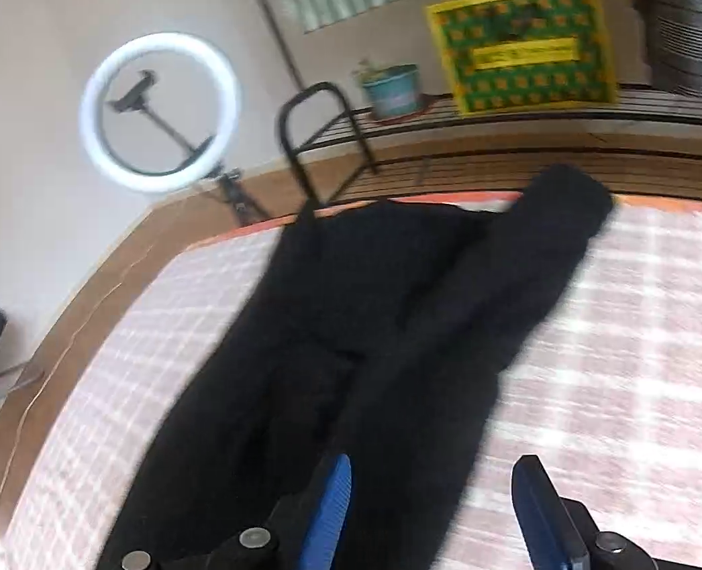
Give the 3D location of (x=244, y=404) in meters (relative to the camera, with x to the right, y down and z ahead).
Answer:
(-0.080, 0.084, 0.287)

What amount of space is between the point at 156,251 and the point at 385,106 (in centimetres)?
140.2

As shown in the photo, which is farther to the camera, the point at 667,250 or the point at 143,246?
the point at 143,246

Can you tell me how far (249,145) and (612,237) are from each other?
5.814ft

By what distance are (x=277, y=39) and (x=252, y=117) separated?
691mm

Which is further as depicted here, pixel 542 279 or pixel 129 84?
pixel 129 84

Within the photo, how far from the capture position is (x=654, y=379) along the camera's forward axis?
17.7 cm

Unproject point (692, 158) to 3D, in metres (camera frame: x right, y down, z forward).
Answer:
(0.829, -0.369, 0.745)

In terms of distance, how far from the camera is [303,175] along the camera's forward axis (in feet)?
3.704

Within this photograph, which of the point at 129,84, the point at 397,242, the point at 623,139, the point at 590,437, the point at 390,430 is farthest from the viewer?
the point at 623,139

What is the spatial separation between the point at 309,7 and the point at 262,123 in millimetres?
837

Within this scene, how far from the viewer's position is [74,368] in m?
1.459

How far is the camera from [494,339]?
0.770 feet

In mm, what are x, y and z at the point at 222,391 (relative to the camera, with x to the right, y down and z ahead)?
(-104, 81, 310)

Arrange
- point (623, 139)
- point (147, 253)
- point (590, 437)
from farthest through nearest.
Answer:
point (147, 253)
point (623, 139)
point (590, 437)

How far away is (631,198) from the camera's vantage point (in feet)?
0.987

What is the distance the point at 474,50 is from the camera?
71.0 cm

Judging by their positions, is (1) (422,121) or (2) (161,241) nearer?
(1) (422,121)

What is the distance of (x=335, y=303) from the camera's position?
0.328 metres

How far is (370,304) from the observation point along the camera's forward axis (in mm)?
309

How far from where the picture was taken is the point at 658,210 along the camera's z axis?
0.908 feet

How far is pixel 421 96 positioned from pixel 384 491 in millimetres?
982

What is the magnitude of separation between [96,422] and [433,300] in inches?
17.65
